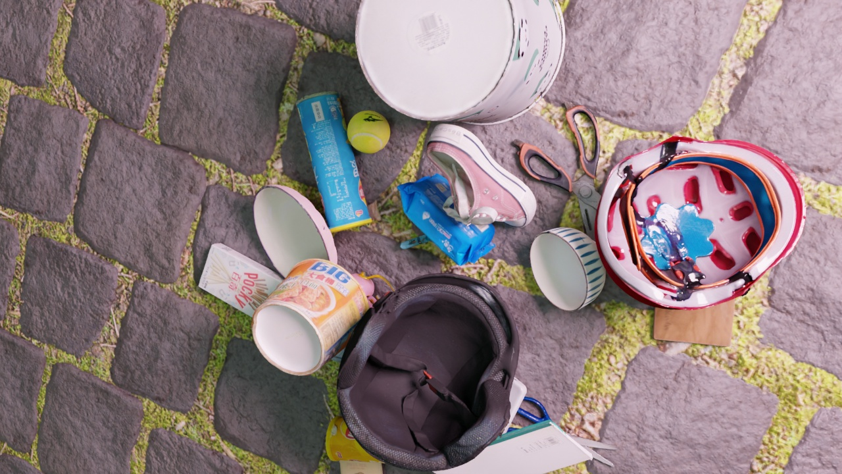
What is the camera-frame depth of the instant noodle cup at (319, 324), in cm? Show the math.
Opposite edges: (341, 266), (274, 366)
Actual size across the line of sight ≈ 17.5 cm
Size in the image = √((341 − 274)² + (366 − 266)²) = 120 px
Focal length ≈ 600 px
Distance from the camera = focal length × actual size ÷ size in the image = 600 × 17.5 ÷ 120 = 87.5 cm
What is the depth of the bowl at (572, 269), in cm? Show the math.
Opposite edges: (567, 227), (567, 310)
Actual size across the line of sight ≈ 11.6 cm
Size in the image = 310 − 227 = 83 px
Distance from the camera = focal length × actual size ÷ size in the image = 600 × 11.6 ÷ 83 = 83.9 cm
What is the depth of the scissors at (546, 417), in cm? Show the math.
Opposite edges: (517, 407), (613, 465)
Actual size across the line of sight ≈ 16.9 cm
Size in the image = √((613 − 517)² + (465 − 407)²) = 112 px
Distance from the camera = focal length × actual size ÷ size in the image = 600 × 16.9 ÷ 112 = 90.5 cm
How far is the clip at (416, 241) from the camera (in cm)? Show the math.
Opposite edges: (399, 247), (428, 237)
Actual size across the line of sight ≈ 4.7 cm
Size in the image = √((428 − 399)² + (247 − 237)²) = 31 px
Distance from the camera = focal length × actual size ÷ size in the image = 600 × 4.7 ÷ 31 = 91.0 cm
